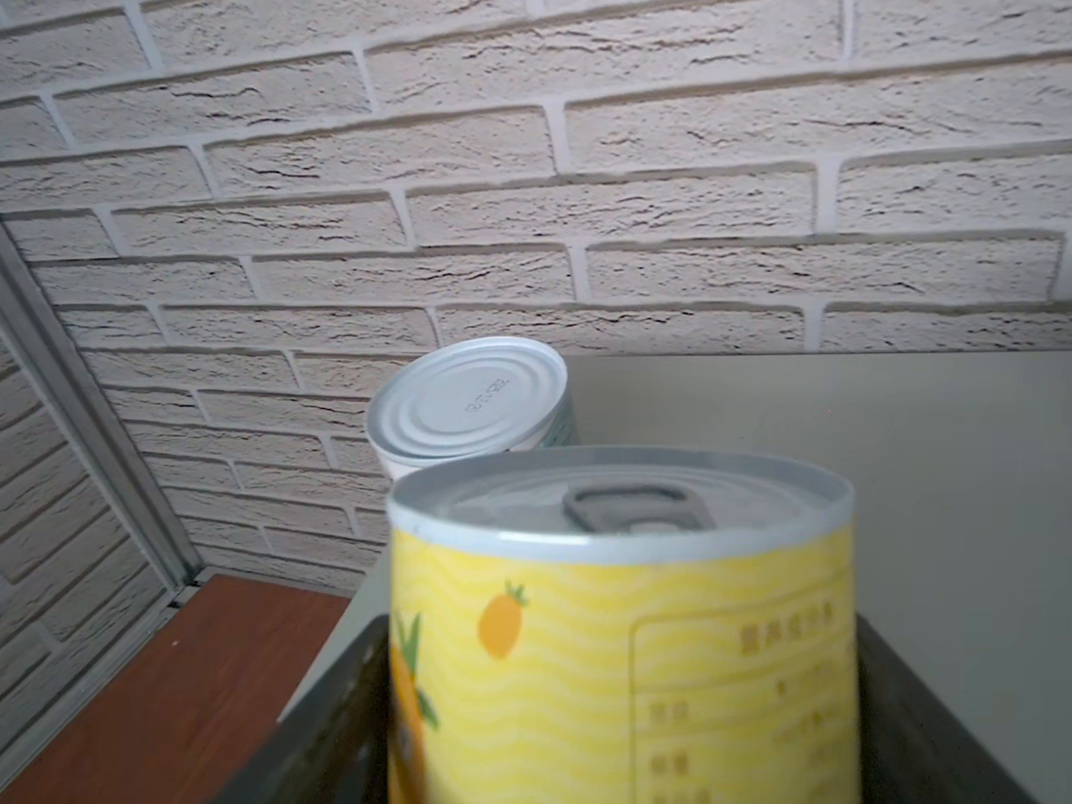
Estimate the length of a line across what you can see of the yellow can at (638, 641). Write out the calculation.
Physical span ≈ 5.9 cm
Opposite edges: (391, 641), (854, 641)
Span in the image = 854 - 391 = 463 px
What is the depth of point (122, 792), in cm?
50.3
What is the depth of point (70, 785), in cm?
51.4
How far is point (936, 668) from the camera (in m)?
0.165
